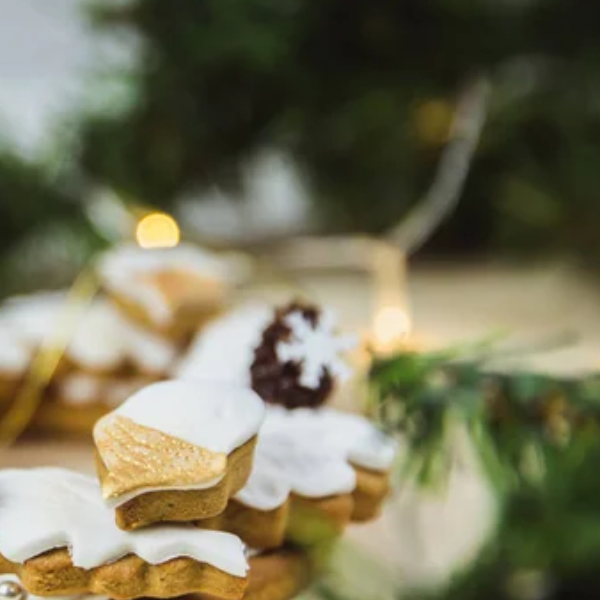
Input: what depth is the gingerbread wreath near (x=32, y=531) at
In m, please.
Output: 0.381 meters or so.
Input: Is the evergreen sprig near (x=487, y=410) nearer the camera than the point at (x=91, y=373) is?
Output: yes
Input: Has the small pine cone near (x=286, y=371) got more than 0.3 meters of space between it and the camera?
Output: yes
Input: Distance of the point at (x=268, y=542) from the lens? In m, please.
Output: That's 0.412 meters.
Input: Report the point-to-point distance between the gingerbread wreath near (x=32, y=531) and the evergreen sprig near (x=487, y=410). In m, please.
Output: My estimate is 0.111 meters.
